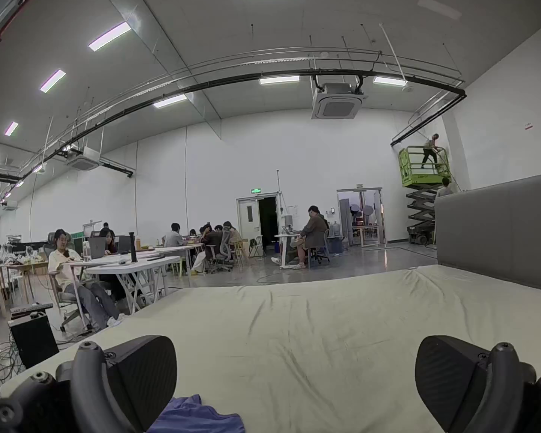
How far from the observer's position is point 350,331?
62.6 cm

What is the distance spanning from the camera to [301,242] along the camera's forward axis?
430.7cm

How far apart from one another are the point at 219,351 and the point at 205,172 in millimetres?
7692

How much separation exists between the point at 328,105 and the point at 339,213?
4040 mm

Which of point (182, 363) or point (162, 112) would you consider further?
point (162, 112)

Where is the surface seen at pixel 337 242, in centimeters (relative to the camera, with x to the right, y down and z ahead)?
(199.4, 77.4, 610.7)

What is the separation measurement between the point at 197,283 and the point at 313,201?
4.825 m

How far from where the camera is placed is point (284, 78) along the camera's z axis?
5.487 metres

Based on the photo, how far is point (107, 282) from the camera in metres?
2.140

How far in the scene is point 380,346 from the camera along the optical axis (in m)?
0.488

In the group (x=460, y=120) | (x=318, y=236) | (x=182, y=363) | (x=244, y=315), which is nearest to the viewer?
(x=182, y=363)

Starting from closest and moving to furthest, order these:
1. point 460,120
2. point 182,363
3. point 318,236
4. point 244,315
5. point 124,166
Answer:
point 182,363, point 244,315, point 318,236, point 460,120, point 124,166

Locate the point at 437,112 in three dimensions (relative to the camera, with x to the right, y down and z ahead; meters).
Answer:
(4.424, -2.991, 4.172)

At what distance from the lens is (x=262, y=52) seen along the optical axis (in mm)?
4268

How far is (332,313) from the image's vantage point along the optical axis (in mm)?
809

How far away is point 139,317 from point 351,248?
22.360ft

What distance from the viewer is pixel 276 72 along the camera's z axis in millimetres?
3500

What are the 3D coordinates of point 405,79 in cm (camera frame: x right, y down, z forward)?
(257.5, -284.1, 313.9)

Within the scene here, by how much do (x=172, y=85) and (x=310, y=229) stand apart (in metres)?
5.495

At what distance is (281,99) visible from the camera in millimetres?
6842

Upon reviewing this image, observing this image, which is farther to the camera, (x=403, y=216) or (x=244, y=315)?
(x=403, y=216)

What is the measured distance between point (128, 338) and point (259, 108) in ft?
26.417

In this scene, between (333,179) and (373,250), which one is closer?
(373,250)
